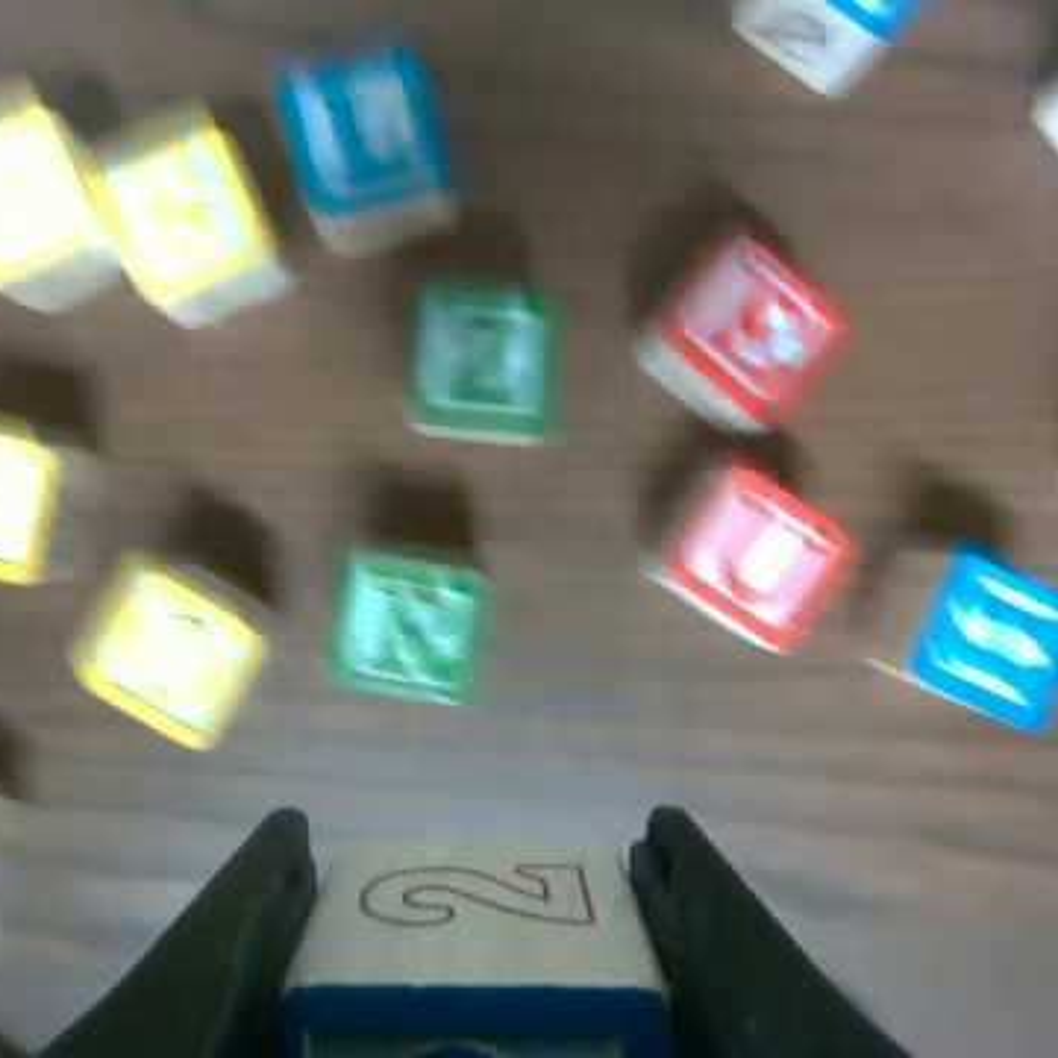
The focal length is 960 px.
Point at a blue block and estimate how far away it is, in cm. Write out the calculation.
Location: (1009, 630)
Edges: (971, 708), (1030, 576)
Span in pixels = √((1030 − 971)² + (708 − 576)²) = 145 px
Real span ≈ 3.2 cm
Depth = focal length × real span / span in pixels = 960 × 3.2 / 145 = 21.2 cm
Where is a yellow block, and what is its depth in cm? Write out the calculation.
Location: (166, 648)
Edges: (94, 606), (245, 692)
Span in pixels = √((245 − 94)² + (692 − 606)²) = 174 px
Real span ≈ 3.8 cm
Depth = focal length × real span / span in pixels = 960 × 3.8 / 174 = 21.0 cm
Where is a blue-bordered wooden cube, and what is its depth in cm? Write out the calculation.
Location: (354, 98)
Edges: (294, 165), (440, 129)
Span in pixels = √((440 − 294)² + (165 − 129)²) = 150 px
Real span ≈ 3.2 cm
Depth = focal length × real span / span in pixels = 960 × 3.2 / 150 = 20.5 cm
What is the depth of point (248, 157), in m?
0.23
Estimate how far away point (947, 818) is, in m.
0.24
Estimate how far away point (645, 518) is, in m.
0.24
